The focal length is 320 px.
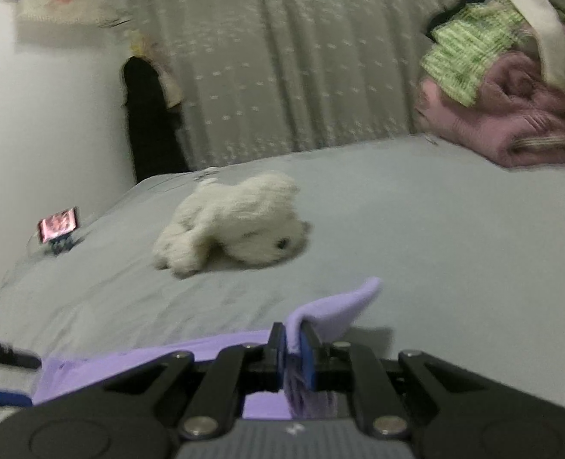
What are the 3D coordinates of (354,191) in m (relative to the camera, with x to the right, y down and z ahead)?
(0.156, -0.083, 0.678)

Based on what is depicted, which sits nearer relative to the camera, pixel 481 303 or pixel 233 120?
pixel 481 303

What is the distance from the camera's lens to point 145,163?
2.322 m

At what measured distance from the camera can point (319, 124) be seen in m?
2.248

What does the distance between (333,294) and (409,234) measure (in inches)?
6.74

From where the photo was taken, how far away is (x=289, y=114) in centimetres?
227.2

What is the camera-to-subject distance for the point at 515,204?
44.5cm

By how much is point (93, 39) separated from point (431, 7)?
260.0 cm

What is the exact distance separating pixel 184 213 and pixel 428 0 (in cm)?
240.8

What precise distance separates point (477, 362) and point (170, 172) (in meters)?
2.498

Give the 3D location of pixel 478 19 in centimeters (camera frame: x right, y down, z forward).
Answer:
(61.9, -70.3, 72.0)

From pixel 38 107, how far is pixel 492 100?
2220mm

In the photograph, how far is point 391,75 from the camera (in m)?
2.036

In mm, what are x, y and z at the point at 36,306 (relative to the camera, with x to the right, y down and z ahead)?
(-494, 140, 484)

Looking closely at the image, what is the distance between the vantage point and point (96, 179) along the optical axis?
192.1 cm

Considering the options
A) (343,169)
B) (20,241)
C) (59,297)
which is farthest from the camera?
(20,241)

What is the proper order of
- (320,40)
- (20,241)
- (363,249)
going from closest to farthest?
(363,249) → (20,241) → (320,40)

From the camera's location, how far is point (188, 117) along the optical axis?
2422mm

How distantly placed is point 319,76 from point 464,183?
71.84 inches

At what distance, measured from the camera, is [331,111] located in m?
2.204

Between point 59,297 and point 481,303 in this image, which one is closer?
point 481,303

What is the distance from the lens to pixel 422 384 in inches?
2.59

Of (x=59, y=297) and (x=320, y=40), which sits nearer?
(x=59, y=297)
